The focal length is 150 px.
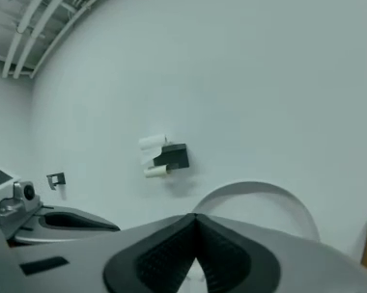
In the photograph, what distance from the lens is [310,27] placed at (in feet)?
1.192

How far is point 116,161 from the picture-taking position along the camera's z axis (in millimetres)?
752

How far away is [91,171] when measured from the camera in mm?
852

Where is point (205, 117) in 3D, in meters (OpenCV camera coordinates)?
(0.084, -0.116, 0.557)

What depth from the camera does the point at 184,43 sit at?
58.1cm

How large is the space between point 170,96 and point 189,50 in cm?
22.3

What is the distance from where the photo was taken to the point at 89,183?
87.0 centimetres

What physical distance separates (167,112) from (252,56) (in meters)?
0.418

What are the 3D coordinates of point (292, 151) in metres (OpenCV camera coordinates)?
(0.386, 0.021, 0.435)

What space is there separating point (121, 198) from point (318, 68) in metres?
1.090

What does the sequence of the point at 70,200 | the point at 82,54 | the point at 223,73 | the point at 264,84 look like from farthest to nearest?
1. the point at 70,200
2. the point at 82,54
3. the point at 223,73
4. the point at 264,84

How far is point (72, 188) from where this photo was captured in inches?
38.44

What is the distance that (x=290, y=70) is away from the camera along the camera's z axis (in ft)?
1.383

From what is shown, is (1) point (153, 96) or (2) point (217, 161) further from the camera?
(1) point (153, 96)

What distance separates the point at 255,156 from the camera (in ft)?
1.604

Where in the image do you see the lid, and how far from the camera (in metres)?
[257, 190], 0.327 metres

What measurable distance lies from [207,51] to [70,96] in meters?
1.069

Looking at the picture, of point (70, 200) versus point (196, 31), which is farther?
point (70, 200)
